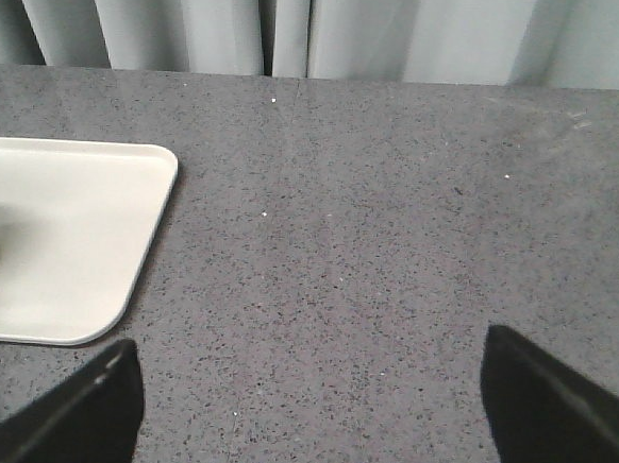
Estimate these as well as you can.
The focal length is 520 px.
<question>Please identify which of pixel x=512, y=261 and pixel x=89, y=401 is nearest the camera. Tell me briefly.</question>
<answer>Pixel x=89, y=401, I think.</answer>
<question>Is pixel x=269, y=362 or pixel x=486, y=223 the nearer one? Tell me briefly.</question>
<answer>Pixel x=269, y=362 is nearer.</answer>
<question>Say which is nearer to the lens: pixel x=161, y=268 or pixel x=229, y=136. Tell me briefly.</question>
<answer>Pixel x=161, y=268 is nearer the lens.</answer>
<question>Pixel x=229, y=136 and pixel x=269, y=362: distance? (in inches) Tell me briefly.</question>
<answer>approx 10.6 in</answer>
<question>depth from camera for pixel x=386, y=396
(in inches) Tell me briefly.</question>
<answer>About 13.7 in.</answer>
